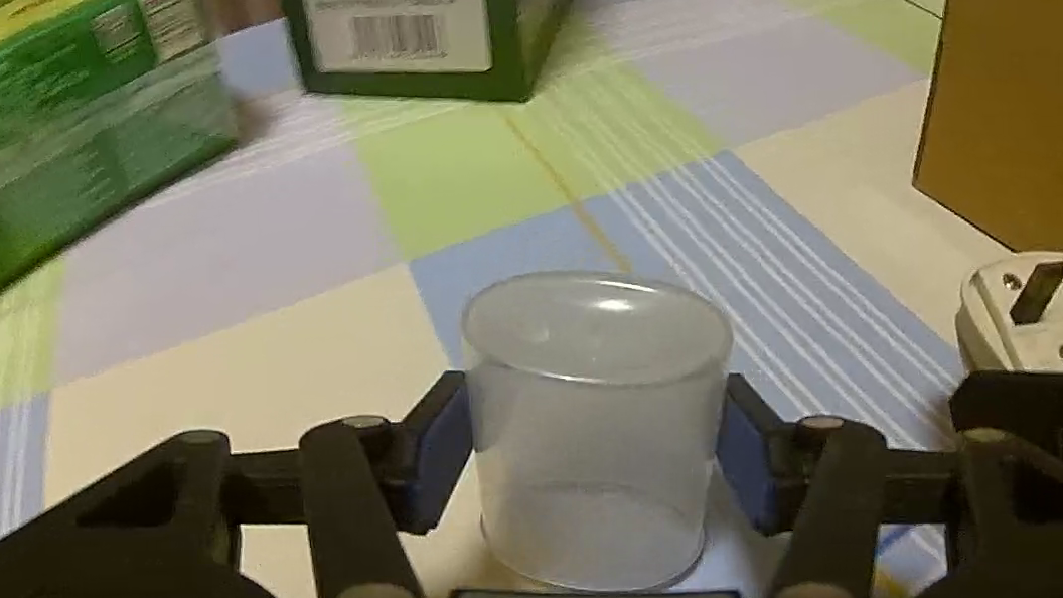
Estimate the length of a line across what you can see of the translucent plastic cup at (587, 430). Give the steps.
Real size ≈ 4.4 cm
Opposite edges: (471, 414), (714, 449)
Size in pixels = √((714 − 471)² + (449 − 414)²) = 246 px
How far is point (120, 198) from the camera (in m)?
0.289
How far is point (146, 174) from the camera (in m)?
0.297
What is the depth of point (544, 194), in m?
0.306
